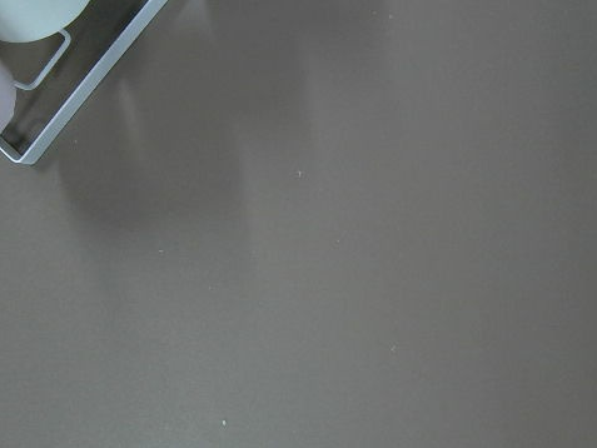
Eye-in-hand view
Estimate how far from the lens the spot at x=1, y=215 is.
About 39.9cm
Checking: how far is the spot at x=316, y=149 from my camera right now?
About 36.0cm
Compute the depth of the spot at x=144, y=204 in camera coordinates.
About 38.1cm
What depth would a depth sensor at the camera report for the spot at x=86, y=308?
About 38.9cm
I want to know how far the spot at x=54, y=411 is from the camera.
About 39.4cm
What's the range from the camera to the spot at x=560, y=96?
About 33.3cm
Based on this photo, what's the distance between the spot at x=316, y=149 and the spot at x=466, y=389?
About 17.2cm
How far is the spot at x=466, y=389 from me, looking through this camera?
About 34.5cm
